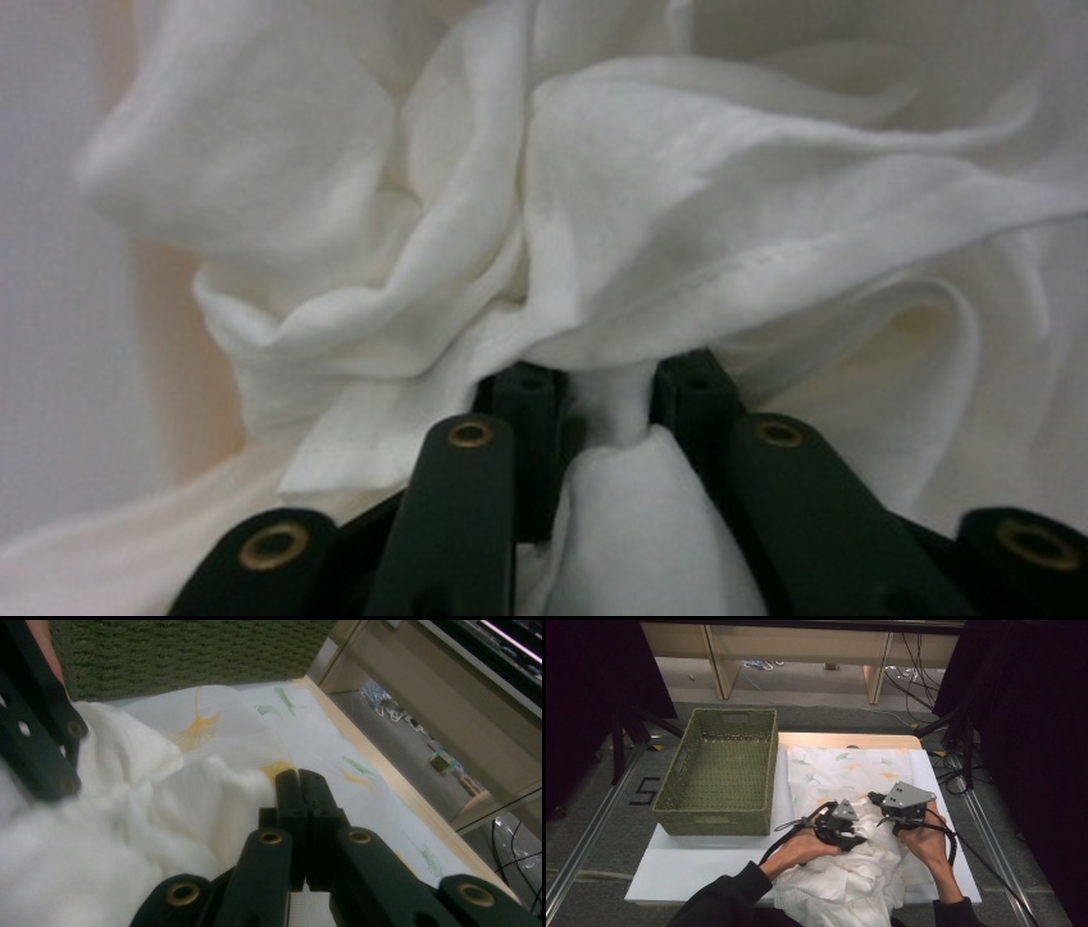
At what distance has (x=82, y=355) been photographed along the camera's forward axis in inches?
7.67

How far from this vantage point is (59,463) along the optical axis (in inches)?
6.91

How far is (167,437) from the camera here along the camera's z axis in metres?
0.183

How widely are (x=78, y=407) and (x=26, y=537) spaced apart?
42mm

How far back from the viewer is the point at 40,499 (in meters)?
0.169

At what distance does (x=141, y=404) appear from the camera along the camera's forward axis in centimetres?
18.8

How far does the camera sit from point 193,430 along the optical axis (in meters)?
0.185

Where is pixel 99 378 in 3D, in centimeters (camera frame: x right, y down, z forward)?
(-15.4, 2.4, 19.1)

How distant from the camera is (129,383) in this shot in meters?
0.191

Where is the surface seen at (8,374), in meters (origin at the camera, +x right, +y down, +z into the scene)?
(-0.183, 0.022, 0.189)

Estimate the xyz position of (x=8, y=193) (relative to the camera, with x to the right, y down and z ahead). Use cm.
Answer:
(-21.2, -4.6, 21.9)

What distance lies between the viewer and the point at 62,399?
0.612 ft

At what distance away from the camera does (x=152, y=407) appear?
0.188 m
